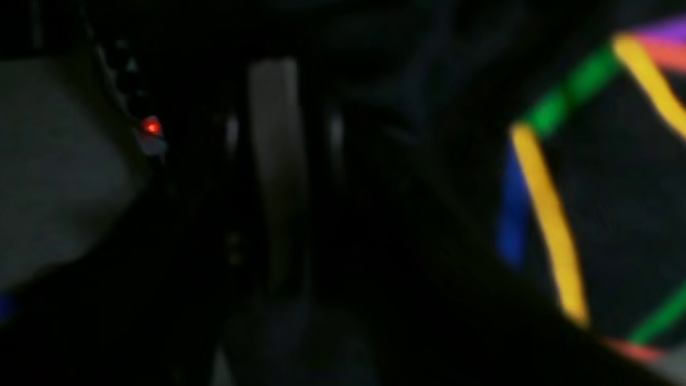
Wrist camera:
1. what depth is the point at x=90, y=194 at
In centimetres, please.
approx. 91.5 centimeters
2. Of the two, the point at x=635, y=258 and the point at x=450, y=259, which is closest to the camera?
the point at x=450, y=259
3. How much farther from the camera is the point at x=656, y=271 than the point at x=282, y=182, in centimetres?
approx. 5.8 centimeters
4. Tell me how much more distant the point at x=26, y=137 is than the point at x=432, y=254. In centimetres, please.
approx. 83.3 centimeters
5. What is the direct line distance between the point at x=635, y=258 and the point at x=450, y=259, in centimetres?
approx. 10.4 centimeters
